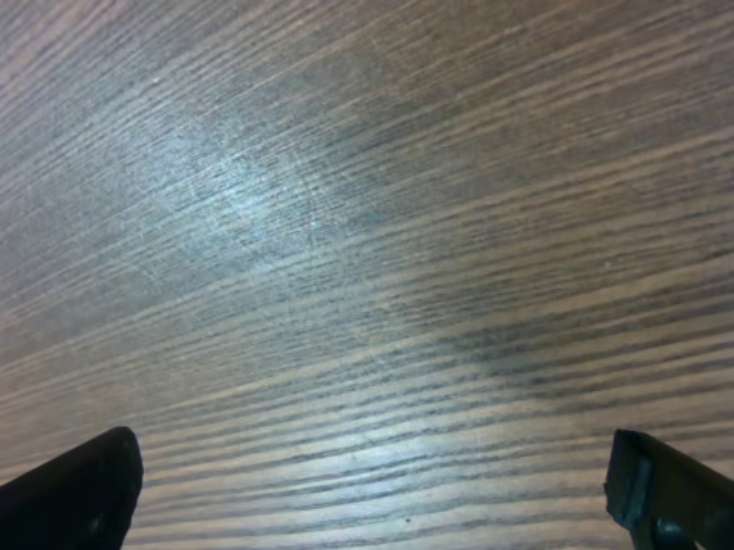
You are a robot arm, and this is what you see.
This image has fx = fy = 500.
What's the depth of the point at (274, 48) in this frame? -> Somewhere near 0.129 m.
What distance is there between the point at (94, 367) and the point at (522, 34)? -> Straight line: 0.189 m.
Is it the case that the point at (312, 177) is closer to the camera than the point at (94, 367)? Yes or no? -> yes
